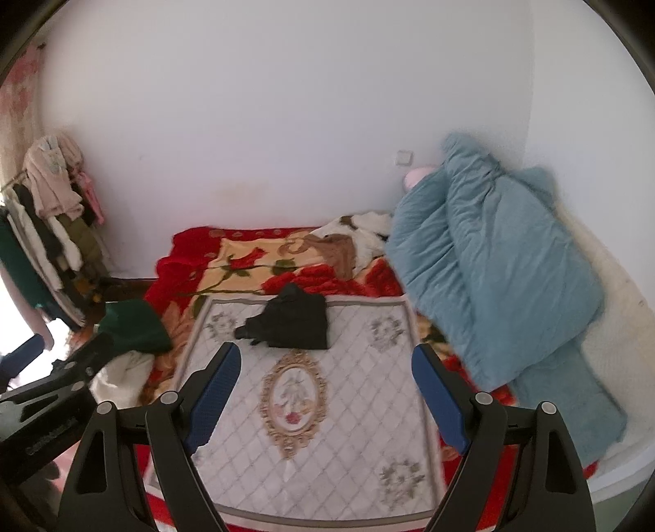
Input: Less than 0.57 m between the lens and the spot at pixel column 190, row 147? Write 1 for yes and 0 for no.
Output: 0
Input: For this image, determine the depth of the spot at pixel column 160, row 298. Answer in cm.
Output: 104.0 cm
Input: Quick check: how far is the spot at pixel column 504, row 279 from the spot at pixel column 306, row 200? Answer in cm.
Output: 114.2 cm
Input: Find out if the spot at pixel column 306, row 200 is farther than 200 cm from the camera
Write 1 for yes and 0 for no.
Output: 0
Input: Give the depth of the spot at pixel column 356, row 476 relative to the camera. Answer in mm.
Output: 580 mm
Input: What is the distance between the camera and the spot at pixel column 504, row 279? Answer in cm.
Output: 81.9 cm
